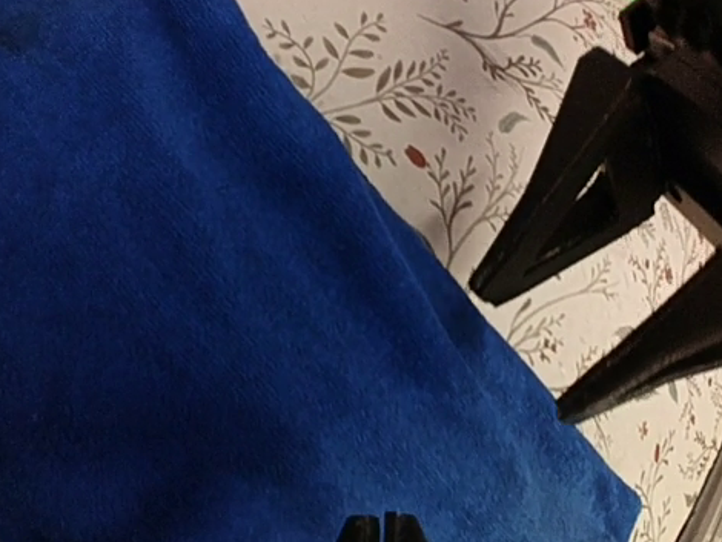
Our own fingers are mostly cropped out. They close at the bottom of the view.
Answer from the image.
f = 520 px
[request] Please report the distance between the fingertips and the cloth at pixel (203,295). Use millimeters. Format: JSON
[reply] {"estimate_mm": 66}
